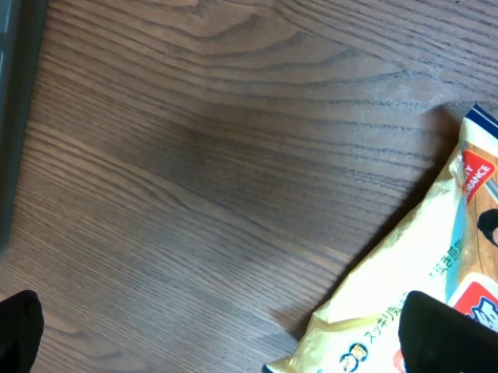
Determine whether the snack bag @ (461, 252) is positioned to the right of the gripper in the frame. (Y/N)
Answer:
Y
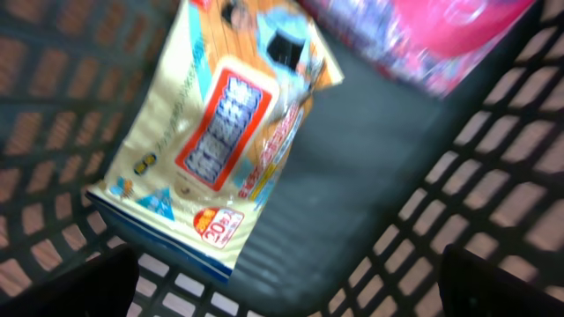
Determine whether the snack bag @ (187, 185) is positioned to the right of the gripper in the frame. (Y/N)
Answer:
N
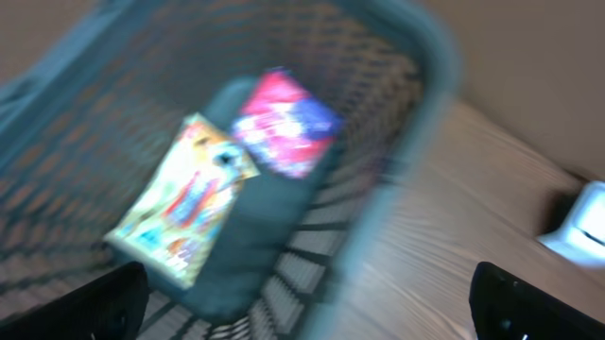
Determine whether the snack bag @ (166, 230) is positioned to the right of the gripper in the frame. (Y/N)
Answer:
N
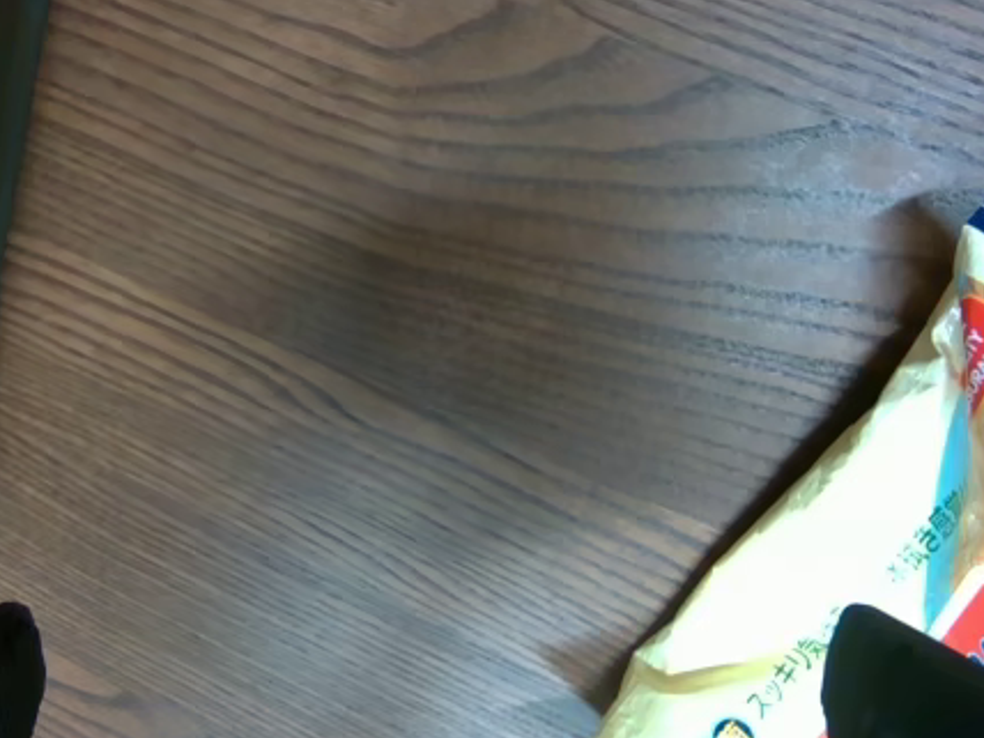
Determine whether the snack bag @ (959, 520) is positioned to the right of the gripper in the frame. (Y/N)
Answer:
Y
